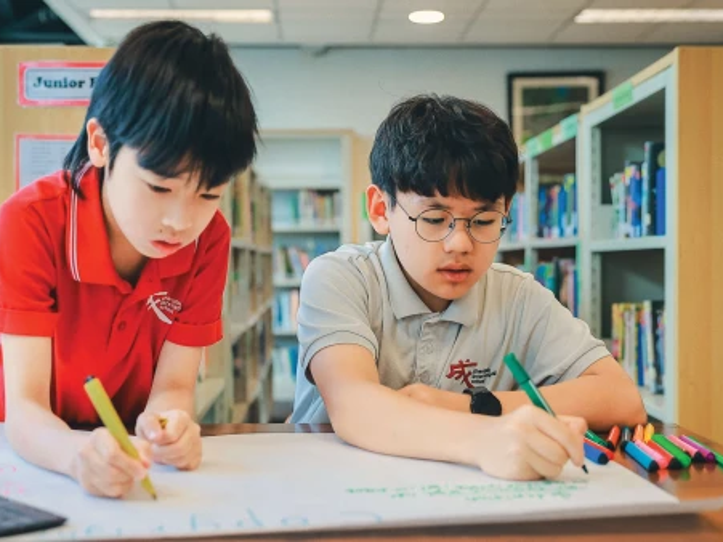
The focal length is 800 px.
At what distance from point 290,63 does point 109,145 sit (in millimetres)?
6299

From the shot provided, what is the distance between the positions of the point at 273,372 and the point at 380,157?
5.47 metres

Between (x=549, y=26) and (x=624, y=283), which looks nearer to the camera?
(x=624, y=283)

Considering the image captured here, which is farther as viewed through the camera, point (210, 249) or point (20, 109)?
point (20, 109)

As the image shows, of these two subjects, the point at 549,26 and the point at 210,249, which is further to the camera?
the point at 549,26

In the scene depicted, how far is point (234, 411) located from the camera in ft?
10.9

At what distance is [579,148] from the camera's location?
2817 millimetres

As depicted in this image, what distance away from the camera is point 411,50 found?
702 cm

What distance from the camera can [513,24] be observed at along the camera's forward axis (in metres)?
6.29

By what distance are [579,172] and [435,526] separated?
92.7 inches

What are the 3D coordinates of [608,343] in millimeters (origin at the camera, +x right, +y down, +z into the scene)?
(831, 246, 2732)

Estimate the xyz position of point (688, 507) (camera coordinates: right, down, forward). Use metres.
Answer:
(0.28, 0.20, 0.69)

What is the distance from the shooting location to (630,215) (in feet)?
8.00

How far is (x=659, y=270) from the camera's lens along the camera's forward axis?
2841 millimetres

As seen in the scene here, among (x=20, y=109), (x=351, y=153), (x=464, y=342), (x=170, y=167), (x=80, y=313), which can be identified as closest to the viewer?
(x=170, y=167)

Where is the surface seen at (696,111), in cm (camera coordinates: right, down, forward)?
(79, -38, 193)

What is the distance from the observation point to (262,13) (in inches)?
237

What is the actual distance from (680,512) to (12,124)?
1.57 m

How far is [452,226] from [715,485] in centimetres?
49

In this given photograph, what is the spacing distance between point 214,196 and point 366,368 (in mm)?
335

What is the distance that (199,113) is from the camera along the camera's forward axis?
0.85 meters

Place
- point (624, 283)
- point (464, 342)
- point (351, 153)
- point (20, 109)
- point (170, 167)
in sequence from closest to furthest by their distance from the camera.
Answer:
1. point (170, 167)
2. point (464, 342)
3. point (20, 109)
4. point (624, 283)
5. point (351, 153)

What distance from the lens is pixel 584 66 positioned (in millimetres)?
7024
